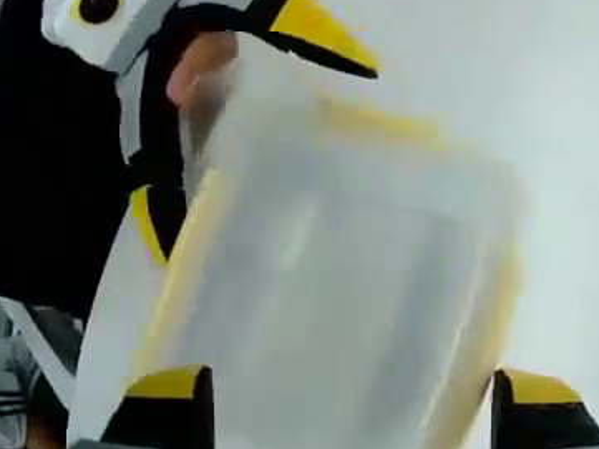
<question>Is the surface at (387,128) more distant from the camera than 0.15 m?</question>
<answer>Yes.</answer>
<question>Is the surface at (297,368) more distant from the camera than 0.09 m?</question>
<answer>Yes.</answer>
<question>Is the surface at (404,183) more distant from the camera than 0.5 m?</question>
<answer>No.</answer>
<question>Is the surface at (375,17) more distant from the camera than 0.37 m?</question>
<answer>No.</answer>
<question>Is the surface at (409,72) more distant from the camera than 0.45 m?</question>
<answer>No.</answer>
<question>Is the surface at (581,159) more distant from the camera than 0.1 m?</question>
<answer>Yes.</answer>
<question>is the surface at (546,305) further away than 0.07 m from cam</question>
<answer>Yes.</answer>
